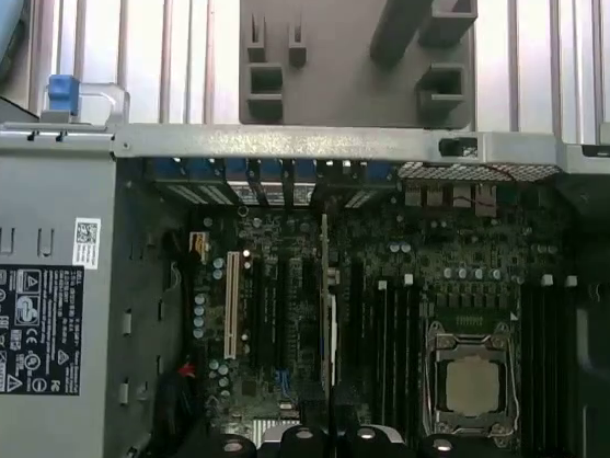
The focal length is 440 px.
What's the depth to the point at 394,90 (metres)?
0.390 metres
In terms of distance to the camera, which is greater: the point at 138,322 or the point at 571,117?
the point at 571,117
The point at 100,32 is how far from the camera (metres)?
0.392 metres
